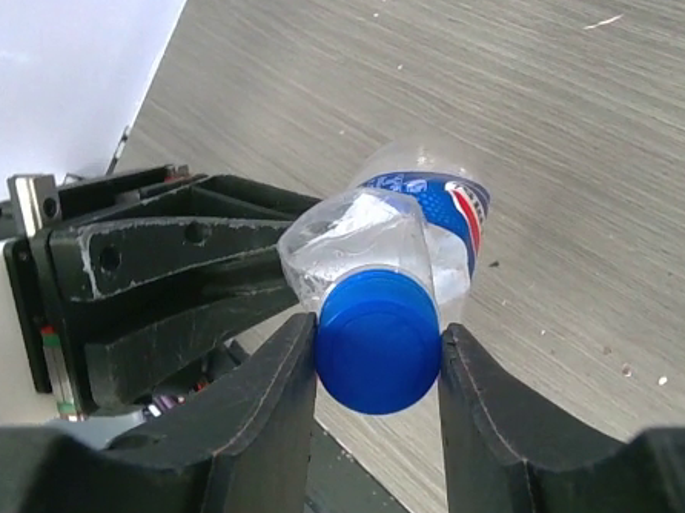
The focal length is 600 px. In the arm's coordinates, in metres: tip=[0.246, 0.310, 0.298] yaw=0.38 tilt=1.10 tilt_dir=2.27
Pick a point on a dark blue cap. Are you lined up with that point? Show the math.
Dark blue cap: at (378, 337)
Spot straight below the gripper: (376, 334)
Offset right in the picture: about 0.009 m
Offset up in the picture: about -0.001 m
Picture right, in the arm's axes = (cos(yaw), sin(yaw)) = (cos(0.38), sin(0.38)) = (0.929, 0.371)
Picture up, in the arm's axes = (-sin(yaw), cos(yaw)) = (-0.371, 0.929)
Move = offset right * picture right + offset up * picture up = 0.009 * (0.929, 0.371) + (-0.001) * (-0.371, 0.929) = (0.009, 0.002) m
Target = tip + move = (0.246, 0.310) + (0.009, 0.002) = (0.255, 0.312) m
Length of the move = sqrt(0.009^2 + 0.002^2) = 0.009 m
Lined up (within 0.02 m)? 0.009 < 0.02, so yes
